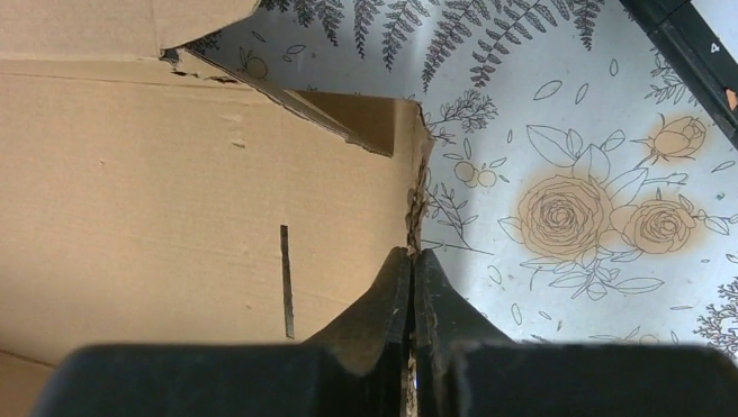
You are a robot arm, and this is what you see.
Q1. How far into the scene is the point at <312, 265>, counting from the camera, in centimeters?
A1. 22.2

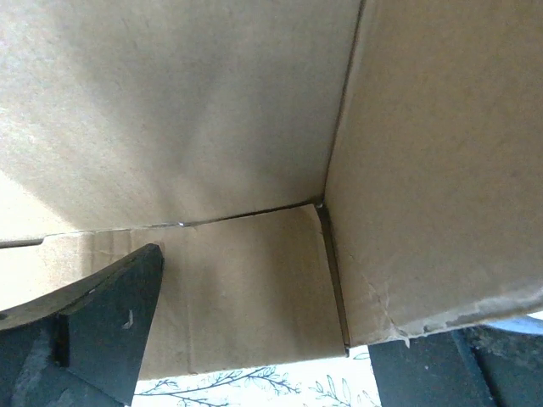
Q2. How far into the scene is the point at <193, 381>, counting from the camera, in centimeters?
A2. 14.9

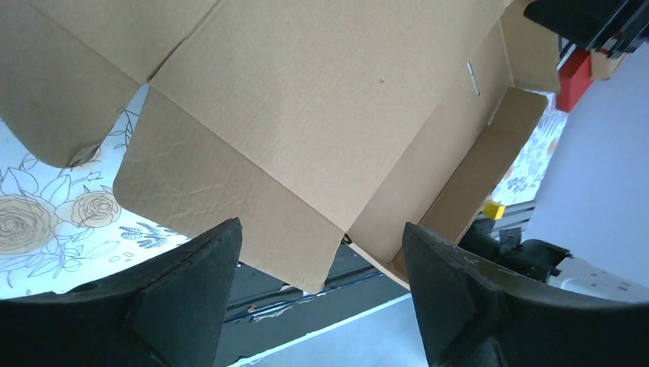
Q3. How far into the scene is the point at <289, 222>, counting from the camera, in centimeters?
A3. 22.7

